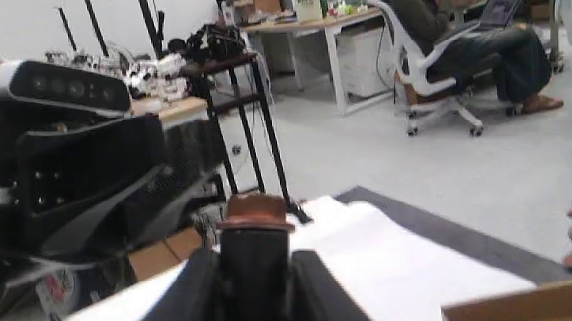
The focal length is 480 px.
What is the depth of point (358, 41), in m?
4.011
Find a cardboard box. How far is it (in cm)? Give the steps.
Location: (153, 259)
Endpoints: (133, 268), (199, 239)
Apparent size = √((199 - 133)² + (268 - 239)²) = 72 px
Real size ≈ 30.4 cm
Depth = focal length × real size / apparent size = 480 × 30.4 / 72 = 202.7 cm
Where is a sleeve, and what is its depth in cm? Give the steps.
Location: (428, 25)
Endpoints: (394, 10), (449, 21)
Apparent size = √((449 - 394)² + (21 - 10)²) = 56 px
Real size ≈ 36.2 cm
Depth = focal length × real size / apparent size = 480 × 36.2 / 56 = 310.3 cm
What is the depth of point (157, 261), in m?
2.069
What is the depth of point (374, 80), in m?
4.172
